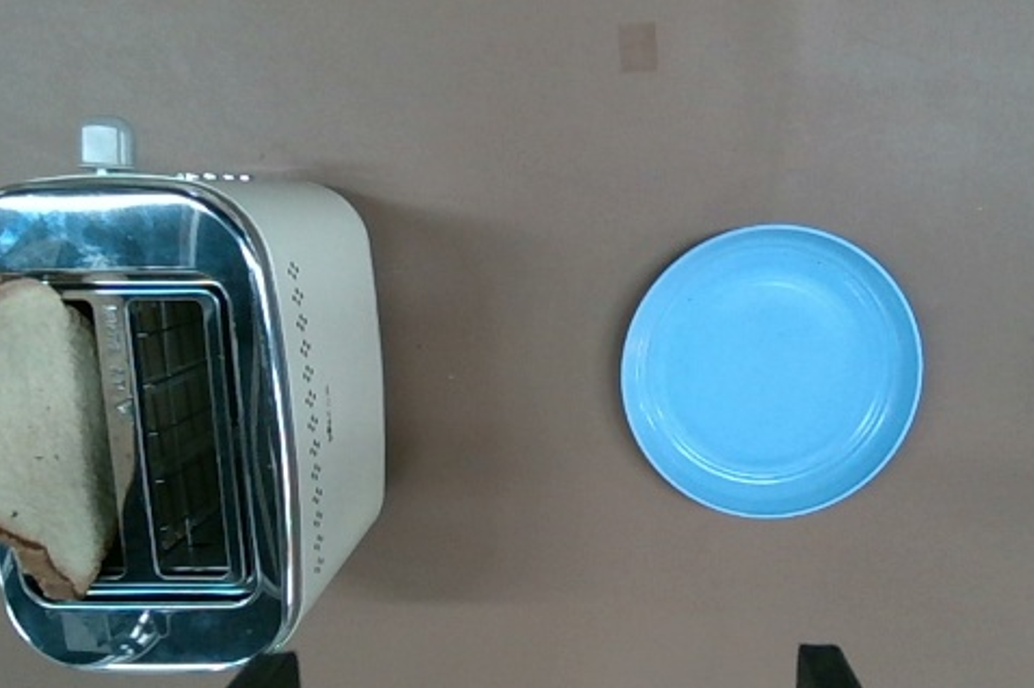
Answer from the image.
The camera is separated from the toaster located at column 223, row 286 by 38.4cm.
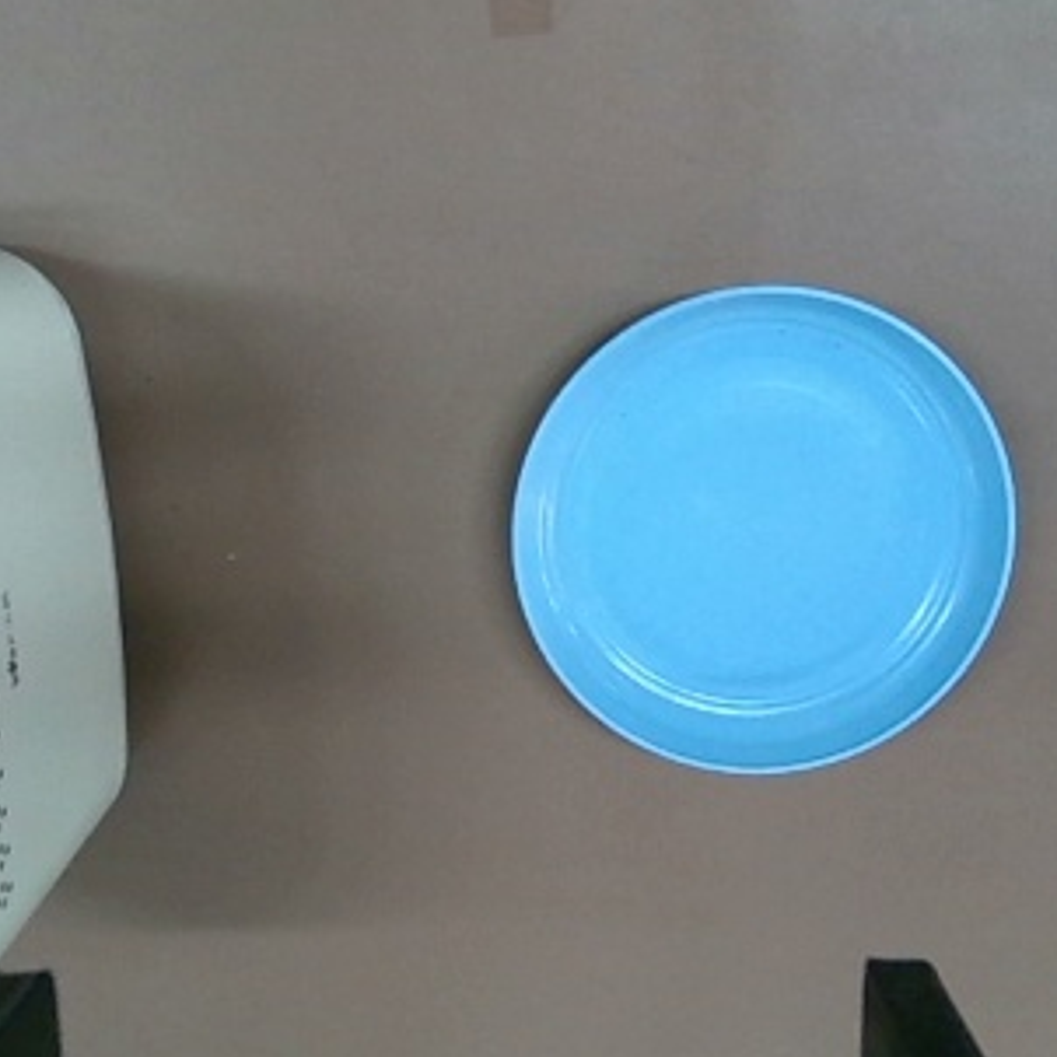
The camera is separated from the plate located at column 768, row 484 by 54.7cm.
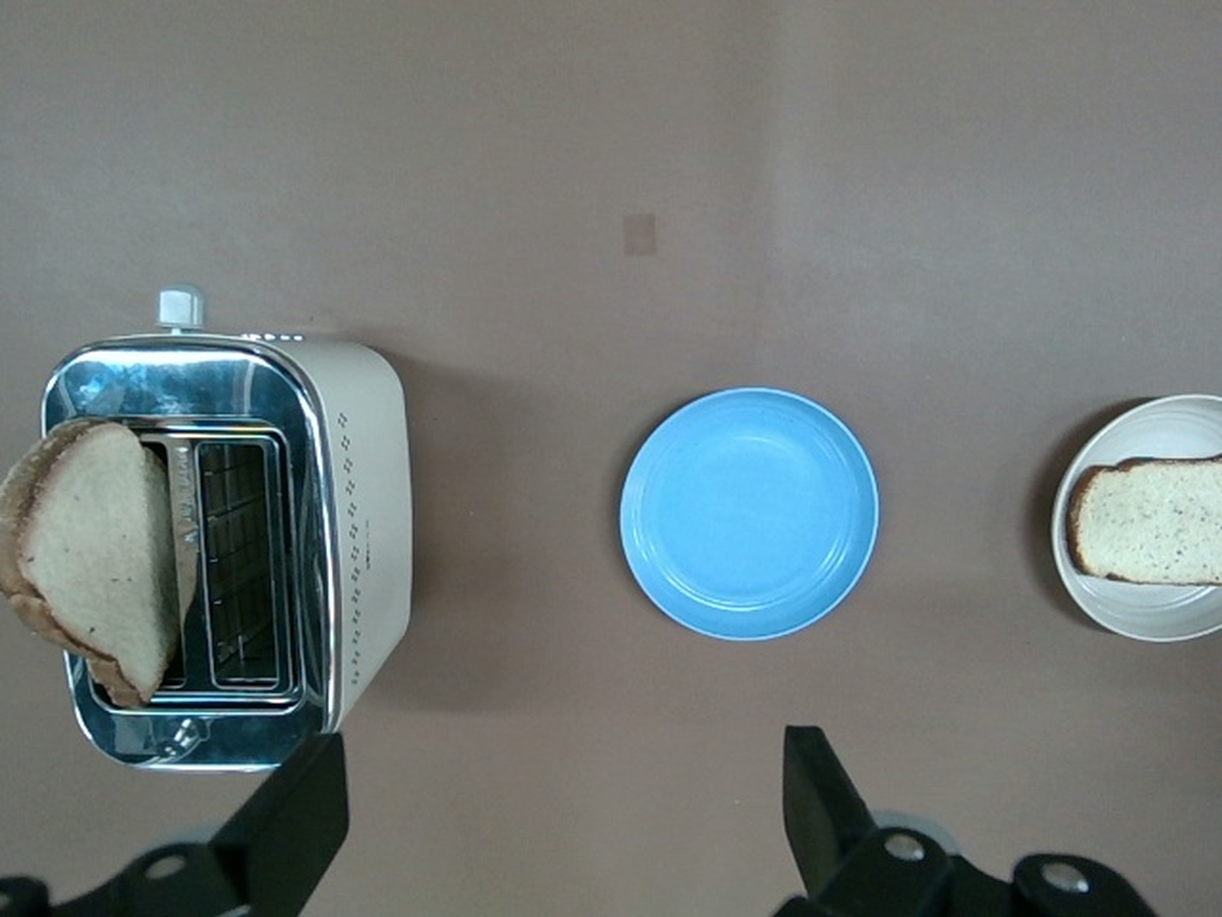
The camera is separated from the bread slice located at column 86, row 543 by 35.6cm.
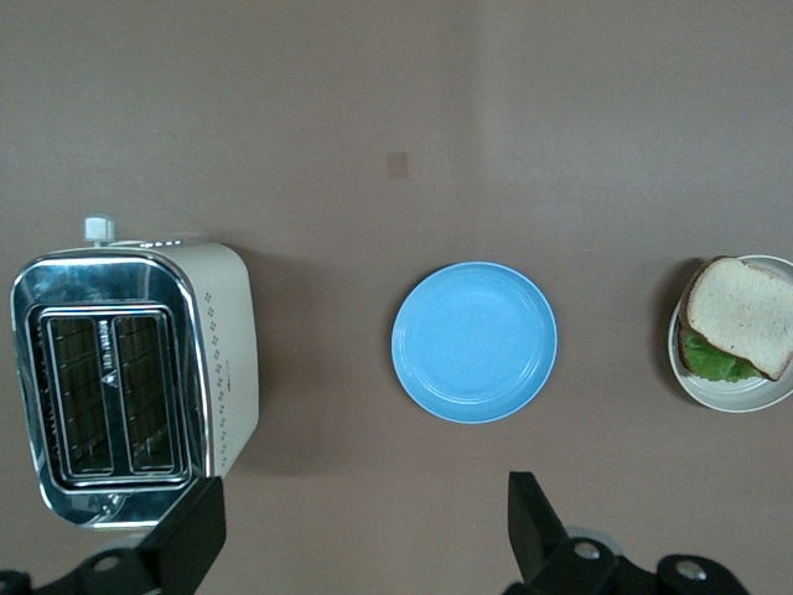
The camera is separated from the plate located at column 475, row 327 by 58.5cm.
